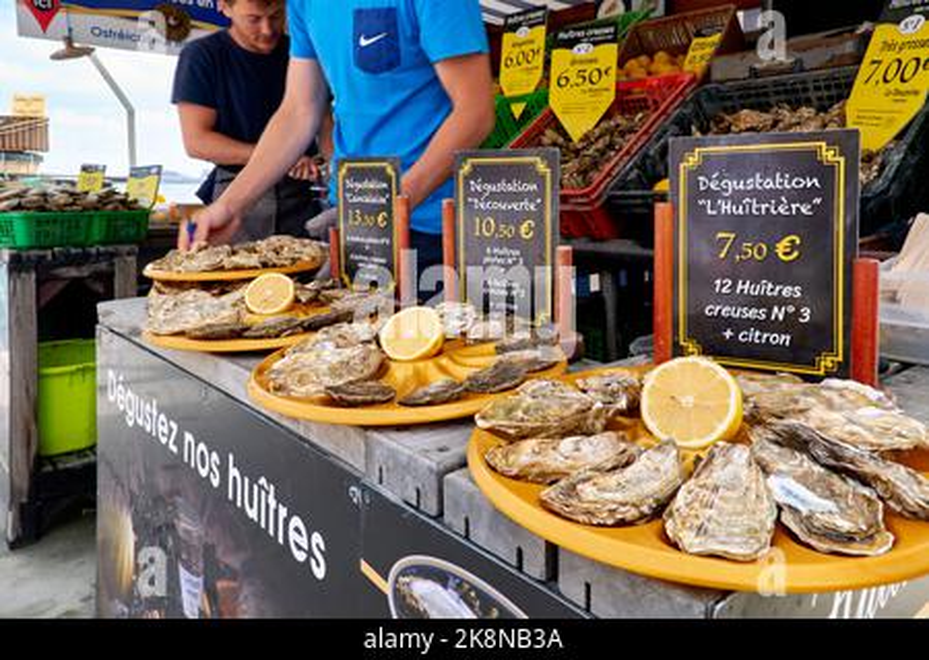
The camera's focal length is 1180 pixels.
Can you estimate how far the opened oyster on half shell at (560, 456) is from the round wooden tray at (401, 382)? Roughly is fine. roughly 25 cm
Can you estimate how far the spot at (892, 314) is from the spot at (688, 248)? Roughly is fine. roughly 21 cm
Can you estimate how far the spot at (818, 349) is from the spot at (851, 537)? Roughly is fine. roughly 29 cm
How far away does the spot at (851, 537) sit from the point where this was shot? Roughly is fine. Around 75 cm.
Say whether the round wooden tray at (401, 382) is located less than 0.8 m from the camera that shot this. no
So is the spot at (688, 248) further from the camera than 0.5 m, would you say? yes
